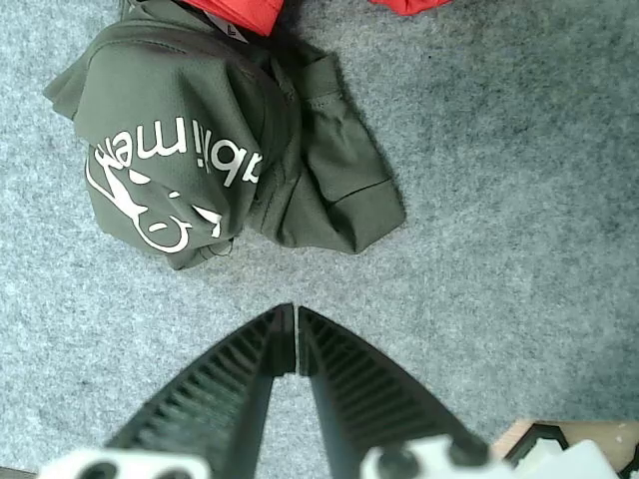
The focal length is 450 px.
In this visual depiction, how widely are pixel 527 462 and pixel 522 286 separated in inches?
3.84

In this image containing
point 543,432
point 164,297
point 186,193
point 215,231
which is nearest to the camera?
point 186,193

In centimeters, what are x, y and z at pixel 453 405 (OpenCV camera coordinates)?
(7.6, 9.2, 25.2)

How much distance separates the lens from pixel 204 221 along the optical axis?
0.17m

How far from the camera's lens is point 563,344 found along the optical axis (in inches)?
9.17

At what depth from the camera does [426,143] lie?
0.23 meters

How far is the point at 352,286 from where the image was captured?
25.2cm

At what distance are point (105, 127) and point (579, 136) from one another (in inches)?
8.33

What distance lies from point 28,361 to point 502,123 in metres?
0.33

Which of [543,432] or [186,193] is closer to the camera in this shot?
[186,193]

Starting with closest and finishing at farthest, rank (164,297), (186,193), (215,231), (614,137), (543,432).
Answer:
(186,193) → (215,231) → (614,137) → (543,432) → (164,297)

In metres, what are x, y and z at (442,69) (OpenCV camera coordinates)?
(0.061, -0.084, 0.222)

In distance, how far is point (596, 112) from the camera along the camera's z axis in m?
0.21

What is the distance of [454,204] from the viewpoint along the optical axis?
0.23 meters

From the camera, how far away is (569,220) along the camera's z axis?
223 mm

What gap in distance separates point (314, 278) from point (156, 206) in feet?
0.32

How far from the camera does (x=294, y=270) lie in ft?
0.85

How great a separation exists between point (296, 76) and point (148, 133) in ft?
0.30

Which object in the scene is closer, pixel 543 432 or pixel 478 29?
pixel 478 29

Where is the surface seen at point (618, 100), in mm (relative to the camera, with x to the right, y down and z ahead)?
(139, -65, 209)

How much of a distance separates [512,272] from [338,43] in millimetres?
147

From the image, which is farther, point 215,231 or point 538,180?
point 538,180

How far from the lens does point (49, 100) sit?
25.0 centimetres
